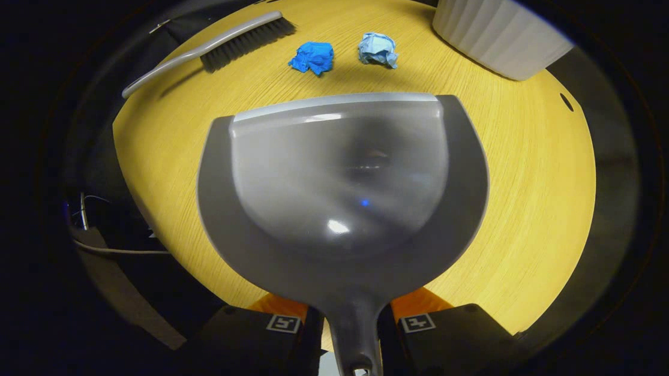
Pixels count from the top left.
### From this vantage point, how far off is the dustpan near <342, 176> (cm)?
14.3

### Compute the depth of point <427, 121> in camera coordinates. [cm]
14.0

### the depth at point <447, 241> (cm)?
10.5

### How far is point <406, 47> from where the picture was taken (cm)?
16.2

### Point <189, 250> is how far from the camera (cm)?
15.4

